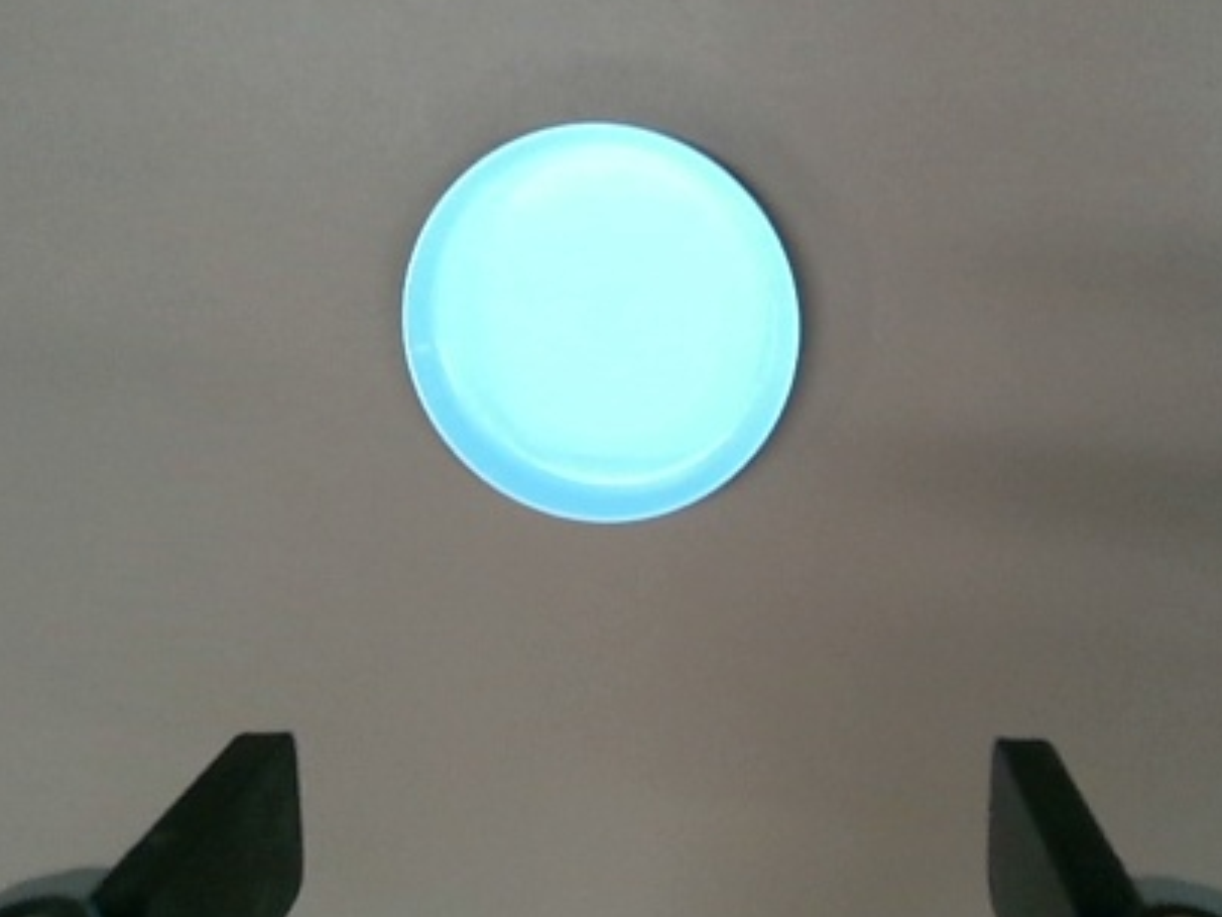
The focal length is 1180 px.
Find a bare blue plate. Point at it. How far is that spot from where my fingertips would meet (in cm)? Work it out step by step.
Where the fingertips would meet: pixel (643, 804), depth ~ 16.4 cm
Bare blue plate: pixel (600, 319), depth ~ 55.3 cm
Ahead = object depth - fingertip depth = 55.3 - 16.4 = 38.9 cm
Right of the fingertips ~ -4.5 cm
Down from the fingertips ~ -8.2 cm
Total distance = sqrt(ahead**2 + right**2 + down**2) = sqrt(38.9**2 + (-4.5)**2 + (-8.2)**2) = 40.0 cm
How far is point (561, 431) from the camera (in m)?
0.566
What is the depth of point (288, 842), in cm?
15.0
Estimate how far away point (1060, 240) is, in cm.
52.9
